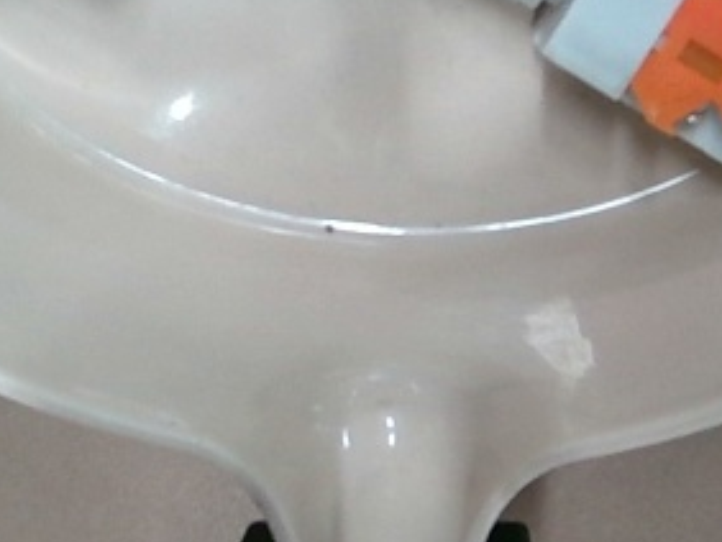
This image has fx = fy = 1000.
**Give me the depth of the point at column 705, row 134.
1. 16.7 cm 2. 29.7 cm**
1.

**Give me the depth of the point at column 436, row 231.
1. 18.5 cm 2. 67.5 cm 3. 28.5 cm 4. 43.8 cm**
1.

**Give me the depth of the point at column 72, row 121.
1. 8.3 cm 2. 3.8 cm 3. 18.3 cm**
3.

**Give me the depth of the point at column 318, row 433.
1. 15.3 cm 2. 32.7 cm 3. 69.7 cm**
1.

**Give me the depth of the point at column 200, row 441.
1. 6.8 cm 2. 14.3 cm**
2.

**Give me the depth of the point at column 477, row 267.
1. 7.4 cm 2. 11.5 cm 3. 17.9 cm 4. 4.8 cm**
3.

